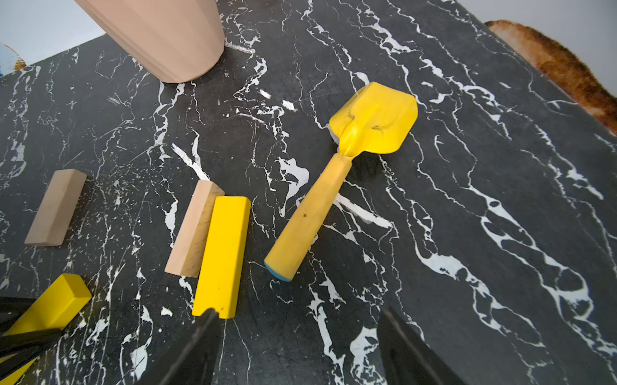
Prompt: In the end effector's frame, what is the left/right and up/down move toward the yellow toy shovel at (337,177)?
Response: right: 2.8 cm and up: 2.3 cm

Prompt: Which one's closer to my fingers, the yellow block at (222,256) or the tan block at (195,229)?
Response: the yellow block

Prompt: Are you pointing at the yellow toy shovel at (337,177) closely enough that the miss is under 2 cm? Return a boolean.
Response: false

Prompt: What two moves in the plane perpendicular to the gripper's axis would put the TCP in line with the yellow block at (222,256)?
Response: left: 6.4 cm and down: 3.1 cm

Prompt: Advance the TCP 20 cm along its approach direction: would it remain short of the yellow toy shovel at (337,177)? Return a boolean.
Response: false

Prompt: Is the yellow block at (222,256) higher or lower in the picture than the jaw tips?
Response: higher

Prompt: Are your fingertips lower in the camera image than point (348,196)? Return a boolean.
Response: true

